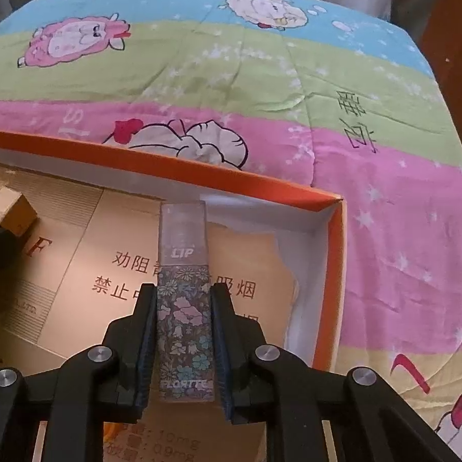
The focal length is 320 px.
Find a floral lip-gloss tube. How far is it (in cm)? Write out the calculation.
Position in the image: (185, 326)
Edges: (157, 303), (209, 300)
Size in pixels = sqrt((209 - 157)**2 + (303 - 300)**2) = 52 px
Real size ~ 1.8 cm
Distance = focal length * real size / size in pixels = 320 * 1.8 / 52 = 11.1 cm
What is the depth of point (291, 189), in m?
0.121
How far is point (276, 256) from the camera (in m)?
0.133
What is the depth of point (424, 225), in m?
0.144
